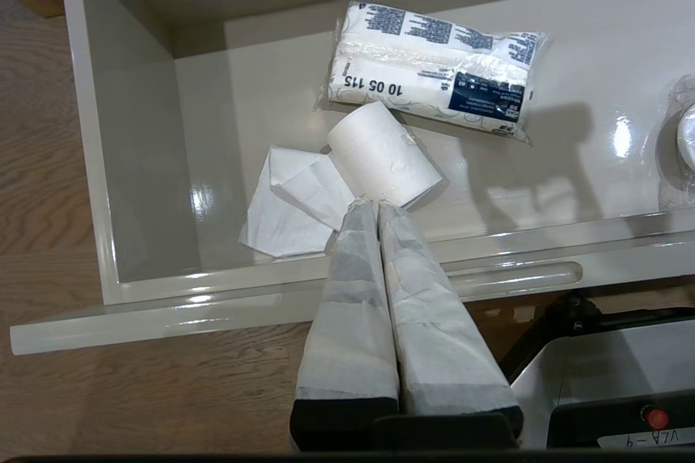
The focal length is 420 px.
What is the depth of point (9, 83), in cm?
91.3
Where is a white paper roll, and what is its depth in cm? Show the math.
Location: (386, 168)
Opposite edges: (345, 117), (411, 201)
Size in the image = √((411 − 345)² + (201 − 117)²) = 107 px
Real size ≈ 10.1 cm
Depth = focal length × real size / size in the image = 420 × 10.1 / 107 = 39.6 cm
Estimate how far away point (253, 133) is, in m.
0.453
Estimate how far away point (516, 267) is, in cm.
23.7
